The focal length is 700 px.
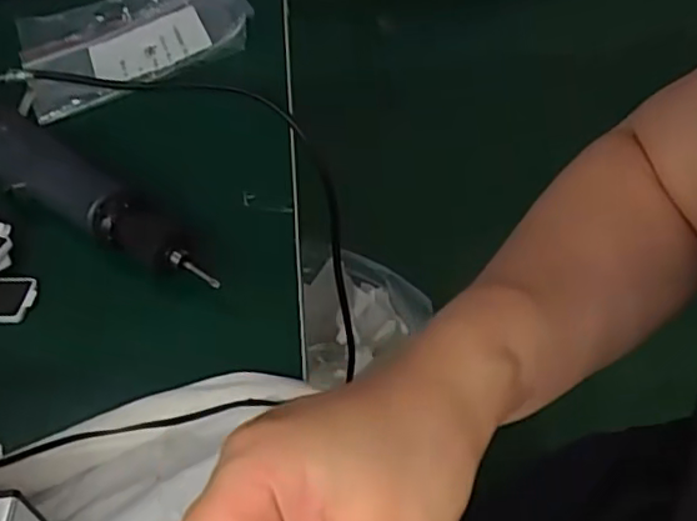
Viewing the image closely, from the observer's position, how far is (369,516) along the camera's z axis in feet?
0.681

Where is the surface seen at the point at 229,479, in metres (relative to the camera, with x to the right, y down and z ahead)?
(-0.035, 0.064, 0.205)

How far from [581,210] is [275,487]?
0.645ft

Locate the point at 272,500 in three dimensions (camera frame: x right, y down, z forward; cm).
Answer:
(-2.2, 7.0, 20.5)

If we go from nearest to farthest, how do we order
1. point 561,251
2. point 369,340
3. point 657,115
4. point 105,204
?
point 561,251, point 657,115, point 105,204, point 369,340

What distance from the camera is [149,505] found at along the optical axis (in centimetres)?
32.6

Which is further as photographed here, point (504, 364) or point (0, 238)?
point (0, 238)

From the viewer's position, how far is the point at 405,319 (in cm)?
92.9

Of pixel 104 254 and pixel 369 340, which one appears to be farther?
pixel 369 340

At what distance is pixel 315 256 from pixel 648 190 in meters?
0.625

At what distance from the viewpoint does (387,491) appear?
0.688ft

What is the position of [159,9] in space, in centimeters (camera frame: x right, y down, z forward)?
(-17.8, -23.5, 65.5)

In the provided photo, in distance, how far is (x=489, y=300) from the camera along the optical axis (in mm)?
269

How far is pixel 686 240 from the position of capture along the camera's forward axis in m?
0.316

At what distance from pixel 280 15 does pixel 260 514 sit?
54.5cm

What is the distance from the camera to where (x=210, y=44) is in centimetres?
57.3

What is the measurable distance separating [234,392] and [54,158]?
0.227 meters

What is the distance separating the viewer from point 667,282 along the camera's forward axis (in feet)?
1.028

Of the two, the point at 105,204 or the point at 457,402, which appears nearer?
the point at 457,402

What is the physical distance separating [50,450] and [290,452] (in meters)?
0.195

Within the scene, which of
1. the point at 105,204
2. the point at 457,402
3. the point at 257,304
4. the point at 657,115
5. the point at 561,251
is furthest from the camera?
the point at 257,304

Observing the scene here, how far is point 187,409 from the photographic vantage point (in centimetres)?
35.6

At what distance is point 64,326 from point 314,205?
494mm
